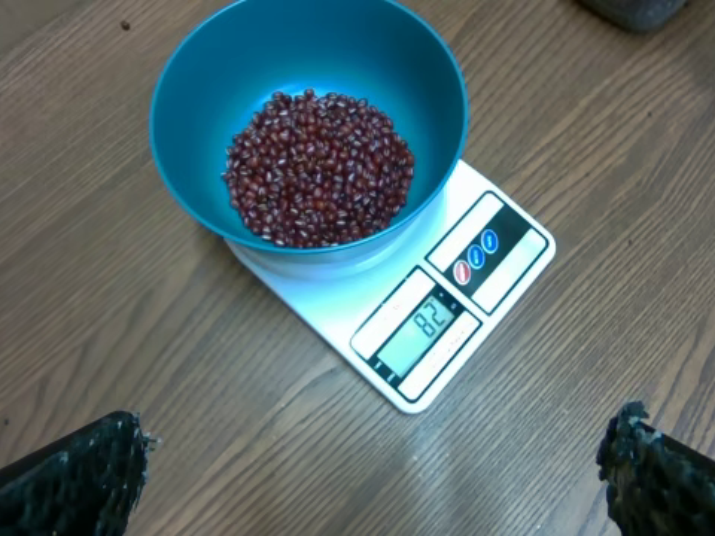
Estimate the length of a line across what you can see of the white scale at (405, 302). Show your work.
True size ~ 15.1 cm
Edge pixels: (320, 334), (473, 169)
Apparent size = sqrt((473 - 320)**2 + (334 - 169)**2) = 225 px
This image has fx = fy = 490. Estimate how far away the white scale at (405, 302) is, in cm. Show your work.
Distance from the camera = focal length * true size / apparent size = 490 * 15.1 / 225 = 32.9 cm
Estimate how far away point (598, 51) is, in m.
0.392
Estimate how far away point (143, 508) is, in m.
0.284
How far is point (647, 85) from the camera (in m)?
0.381
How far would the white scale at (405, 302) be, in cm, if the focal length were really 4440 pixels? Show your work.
Distance from the camera = focal length * true size / apparent size = 4440 * 15.1 / 225 = 298.0 cm
